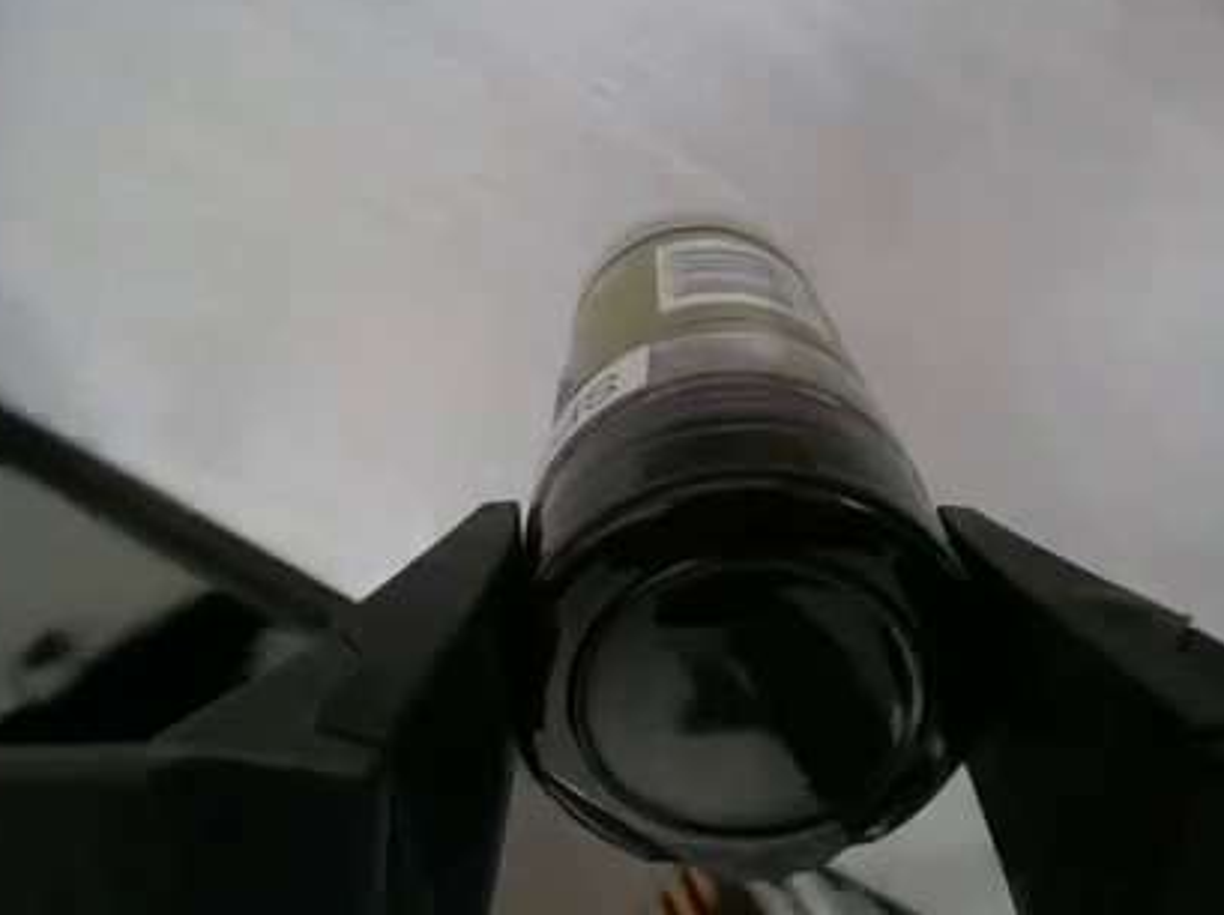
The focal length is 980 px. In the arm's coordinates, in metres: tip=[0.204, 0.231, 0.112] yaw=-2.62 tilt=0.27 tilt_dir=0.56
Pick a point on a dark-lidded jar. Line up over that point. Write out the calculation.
Dark-lidded jar: pixel (716, 479)
Spot straight below the gripper: (733, 548)
Error right in the image ≈ 0.002 m
Error up in the image ≈ 0.019 m
Image right, in the arm's axes = (cos(yaw), sin(yaw)) = (cos(-2.62), sin(-2.62)) = (-0.867, -0.498)
Image up, in the arm's axes = (-sin(yaw), cos(yaw)) = (0.498, -0.867)
Move = error right · image right + error up · image up = 0.002 · (-0.867, -0.498) + 0.019 · (0.498, -0.867) = (0.008, -0.017) m
Target = tip + move = (0.204, 0.231) + (0.008, -0.017) = (0.212, 0.214) m
Distance to move = √(0.008² + (-0.017)²) = 0.019 m
Lined up to begin with (within 0.02 m)? 0.019 < 0.02, so yes
